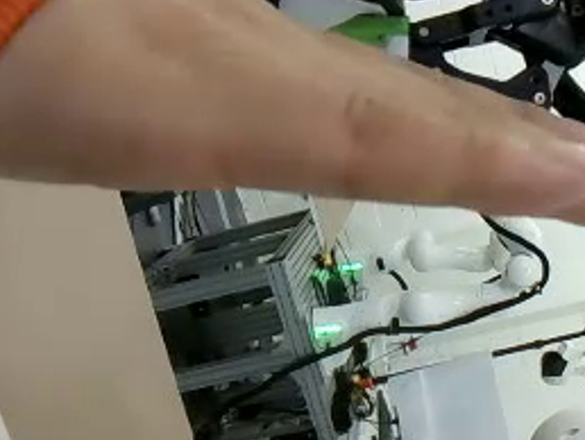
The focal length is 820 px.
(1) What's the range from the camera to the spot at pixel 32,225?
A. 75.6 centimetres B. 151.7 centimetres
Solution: A.
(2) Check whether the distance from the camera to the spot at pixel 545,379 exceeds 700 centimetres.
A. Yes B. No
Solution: B.
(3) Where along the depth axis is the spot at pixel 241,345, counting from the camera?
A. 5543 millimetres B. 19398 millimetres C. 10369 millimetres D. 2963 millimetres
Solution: D.
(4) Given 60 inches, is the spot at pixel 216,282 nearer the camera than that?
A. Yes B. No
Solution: B.
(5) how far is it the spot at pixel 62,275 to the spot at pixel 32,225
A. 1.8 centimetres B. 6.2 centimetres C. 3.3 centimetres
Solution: B.
